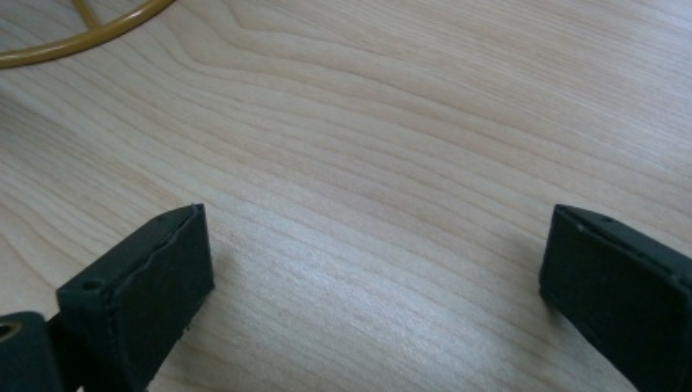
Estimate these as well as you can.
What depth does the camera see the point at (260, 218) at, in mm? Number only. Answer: 106
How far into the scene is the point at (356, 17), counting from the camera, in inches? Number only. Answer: 5.8
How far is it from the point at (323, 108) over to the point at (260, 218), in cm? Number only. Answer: 4.6
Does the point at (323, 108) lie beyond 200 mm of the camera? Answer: no
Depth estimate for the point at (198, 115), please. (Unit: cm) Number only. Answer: 12.4
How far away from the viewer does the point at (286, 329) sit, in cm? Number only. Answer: 9.1
